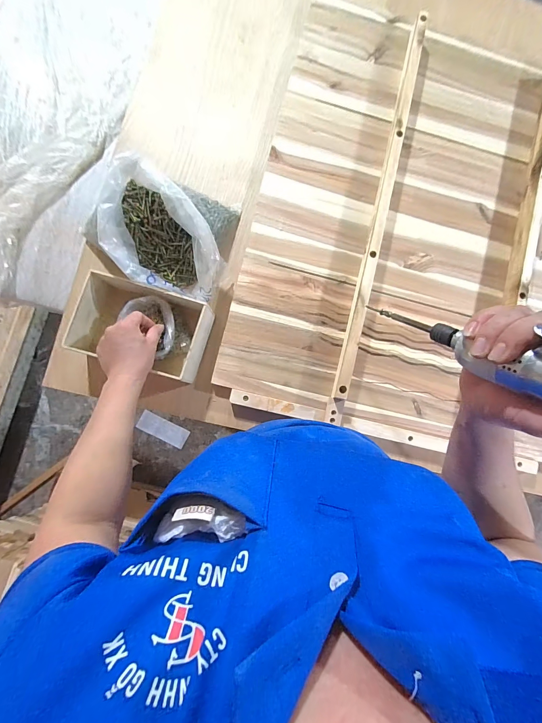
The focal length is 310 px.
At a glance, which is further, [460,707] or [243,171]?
[243,171]

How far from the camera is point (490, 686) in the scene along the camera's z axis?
0.12 meters

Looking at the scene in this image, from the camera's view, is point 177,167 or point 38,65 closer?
point 177,167

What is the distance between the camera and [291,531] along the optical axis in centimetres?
19.5

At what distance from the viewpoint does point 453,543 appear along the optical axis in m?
0.21

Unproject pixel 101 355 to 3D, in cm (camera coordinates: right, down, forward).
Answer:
(-24.8, -0.5, 50.0)

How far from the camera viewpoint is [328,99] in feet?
2.09

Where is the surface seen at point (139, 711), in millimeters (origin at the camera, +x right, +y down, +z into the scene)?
(-55, 152, 131)

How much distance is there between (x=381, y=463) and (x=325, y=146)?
24.21 inches

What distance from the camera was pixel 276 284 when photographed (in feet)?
1.93

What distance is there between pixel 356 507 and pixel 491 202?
2.262 feet

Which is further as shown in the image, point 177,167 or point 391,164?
point 177,167

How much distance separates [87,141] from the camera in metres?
0.71

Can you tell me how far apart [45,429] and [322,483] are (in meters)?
1.48

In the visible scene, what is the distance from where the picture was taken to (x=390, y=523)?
216mm

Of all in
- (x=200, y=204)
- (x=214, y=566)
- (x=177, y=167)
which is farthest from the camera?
(x=177, y=167)

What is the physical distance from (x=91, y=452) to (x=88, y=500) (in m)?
0.06

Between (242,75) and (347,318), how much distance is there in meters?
0.53

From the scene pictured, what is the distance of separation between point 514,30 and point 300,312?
80.2cm

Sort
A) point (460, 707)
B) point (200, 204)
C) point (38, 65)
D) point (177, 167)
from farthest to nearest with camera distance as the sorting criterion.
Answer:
point (38, 65), point (177, 167), point (200, 204), point (460, 707)

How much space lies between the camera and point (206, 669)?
0.14 meters

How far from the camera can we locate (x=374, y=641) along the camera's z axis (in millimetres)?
140

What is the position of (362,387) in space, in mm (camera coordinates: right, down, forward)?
(173, 50, 552)
